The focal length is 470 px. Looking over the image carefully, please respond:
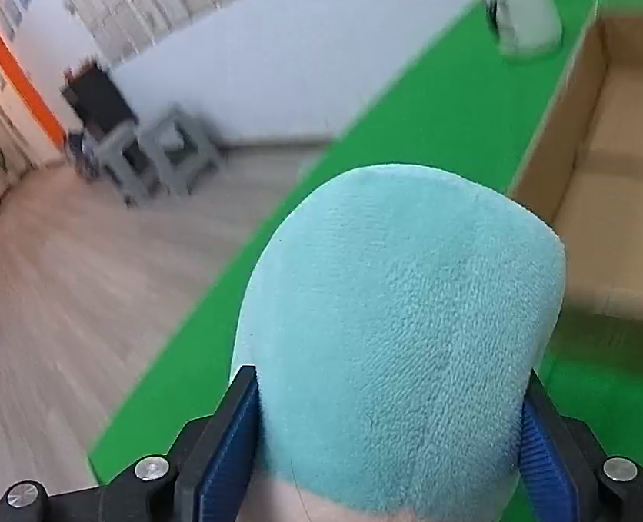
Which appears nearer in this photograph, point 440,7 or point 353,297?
point 353,297

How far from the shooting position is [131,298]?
84.78 inches

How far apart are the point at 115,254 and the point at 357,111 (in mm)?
1641

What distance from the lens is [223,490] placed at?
8.1 centimetres

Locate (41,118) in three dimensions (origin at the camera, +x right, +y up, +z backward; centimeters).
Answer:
(-320.6, 155.0, -448.9)

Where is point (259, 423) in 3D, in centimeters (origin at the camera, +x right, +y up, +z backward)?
(-1.5, -3.7, -10.5)

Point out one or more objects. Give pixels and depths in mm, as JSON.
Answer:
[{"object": "green felt-covered tabletop", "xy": [448, 119], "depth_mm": 529}, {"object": "white pot", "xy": [527, 14], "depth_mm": 516}]

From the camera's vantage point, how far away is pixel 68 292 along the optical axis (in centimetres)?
265.6

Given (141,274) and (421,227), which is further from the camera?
(141,274)

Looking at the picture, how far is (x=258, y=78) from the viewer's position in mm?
2202

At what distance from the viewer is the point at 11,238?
4640 millimetres

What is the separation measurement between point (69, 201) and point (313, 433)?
4.720m

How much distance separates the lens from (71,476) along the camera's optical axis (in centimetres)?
151.7

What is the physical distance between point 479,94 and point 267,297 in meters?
0.518

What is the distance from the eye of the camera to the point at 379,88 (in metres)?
1.762

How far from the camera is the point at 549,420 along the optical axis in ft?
0.278

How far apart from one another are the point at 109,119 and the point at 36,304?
146.4cm

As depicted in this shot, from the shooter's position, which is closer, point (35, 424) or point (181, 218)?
point (35, 424)
